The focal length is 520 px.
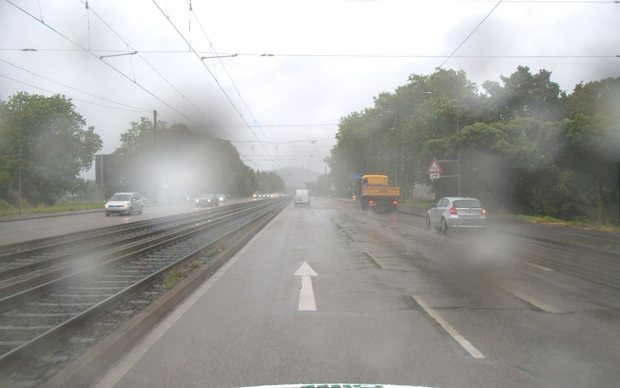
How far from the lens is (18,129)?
70.5m

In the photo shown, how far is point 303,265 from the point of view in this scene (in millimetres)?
10997

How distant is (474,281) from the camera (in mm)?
9139

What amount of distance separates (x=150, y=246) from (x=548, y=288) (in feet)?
38.2

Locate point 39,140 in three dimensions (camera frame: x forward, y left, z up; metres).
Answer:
(71.77, 37.93, 6.65)

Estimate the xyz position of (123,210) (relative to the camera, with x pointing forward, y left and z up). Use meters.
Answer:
(38.00, 14.00, -1.37)

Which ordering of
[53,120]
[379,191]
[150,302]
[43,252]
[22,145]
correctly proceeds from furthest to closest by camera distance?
[53,120], [22,145], [379,191], [43,252], [150,302]

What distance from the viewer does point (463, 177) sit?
131ft

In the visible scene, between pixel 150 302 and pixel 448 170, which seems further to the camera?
pixel 448 170

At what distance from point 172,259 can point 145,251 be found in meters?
1.16

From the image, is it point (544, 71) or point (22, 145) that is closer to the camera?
point (544, 71)

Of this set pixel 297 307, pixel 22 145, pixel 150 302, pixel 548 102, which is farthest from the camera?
pixel 22 145

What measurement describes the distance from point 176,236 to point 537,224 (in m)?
15.3

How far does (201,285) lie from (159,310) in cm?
224

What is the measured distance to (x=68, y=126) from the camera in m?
74.2

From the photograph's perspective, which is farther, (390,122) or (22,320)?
(390,122)

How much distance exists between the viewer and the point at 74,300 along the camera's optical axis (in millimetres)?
8077

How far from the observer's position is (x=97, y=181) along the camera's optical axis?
2344 inches

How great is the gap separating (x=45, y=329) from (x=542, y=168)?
92.1ft

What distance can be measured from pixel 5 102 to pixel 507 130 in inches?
2719

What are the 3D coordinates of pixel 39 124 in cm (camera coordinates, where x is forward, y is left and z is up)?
(7236, 3821, 873)

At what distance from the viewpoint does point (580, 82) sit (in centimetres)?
4873

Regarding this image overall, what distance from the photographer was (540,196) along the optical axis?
1480 inches
